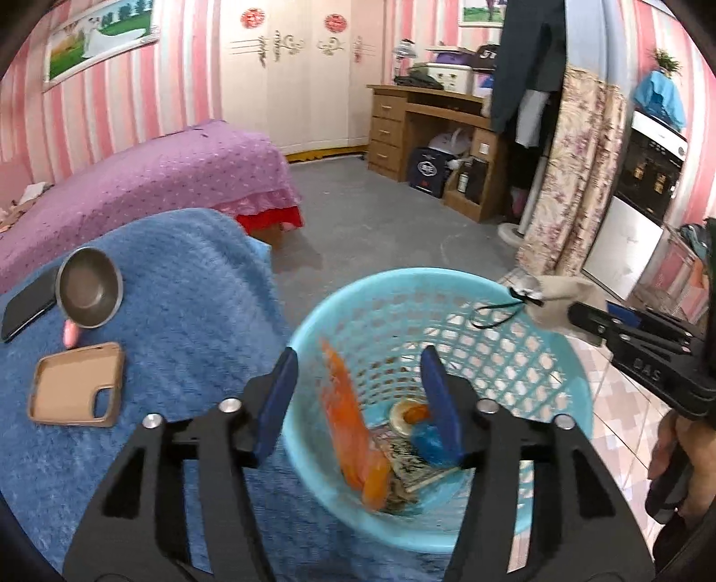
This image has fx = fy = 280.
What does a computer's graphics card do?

It processes the images and video that are shown on the screen.

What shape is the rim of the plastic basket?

Round

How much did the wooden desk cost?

The photo doesn't show what the desk cost, so I can't tell.

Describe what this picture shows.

A bedroom with pink striped walls is seen past black gripper jaws, with a light blue basket of small items in front, a blue blanket to the left, and another gripper holding a beige pouch on the right.

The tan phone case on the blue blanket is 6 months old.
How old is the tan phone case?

6 months old

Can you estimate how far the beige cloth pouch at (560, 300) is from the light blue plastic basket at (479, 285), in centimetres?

9.8 cm

